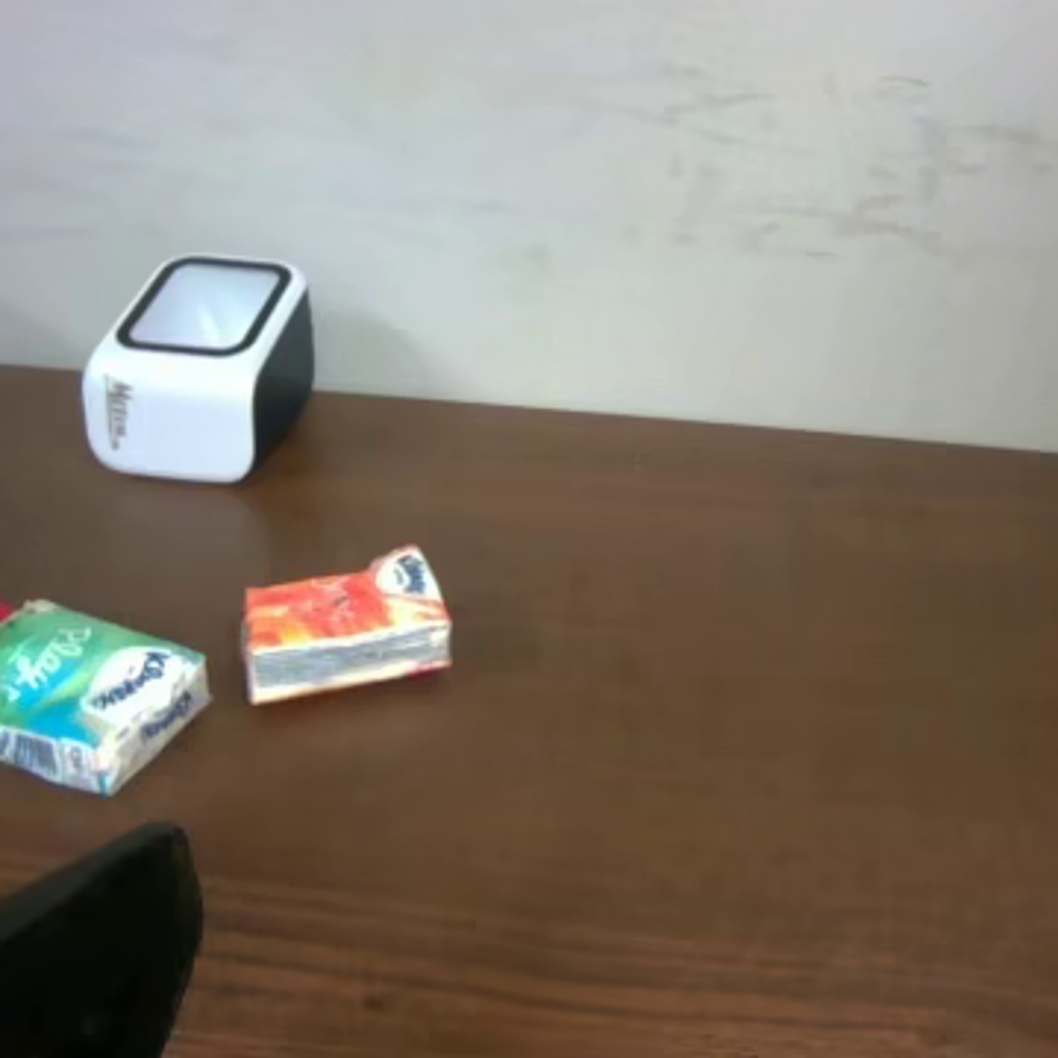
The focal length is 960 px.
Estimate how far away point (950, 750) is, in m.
0.37
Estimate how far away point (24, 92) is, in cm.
54.7
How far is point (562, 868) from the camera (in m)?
0.30
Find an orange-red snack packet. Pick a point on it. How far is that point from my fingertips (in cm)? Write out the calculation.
Where the fingertips would meet: pixel (653, 876), depth ~ 9.5 cm
Orange-red snack packet: pixel (348, 630), depth ~ 35.7 cm
Forward = object depth - fingertip depth = 35.7 - 9.5 = 26.2 cm
Right of the fingertips ~ -11.5 cm
Down from the fingertips ~ 0.4 cm
Distance = sqrt(forward**2 + right**2 + down**2) = sqrt(26.2**2 + (-11.5)**2 + 0.4**2) = 28.6 cm
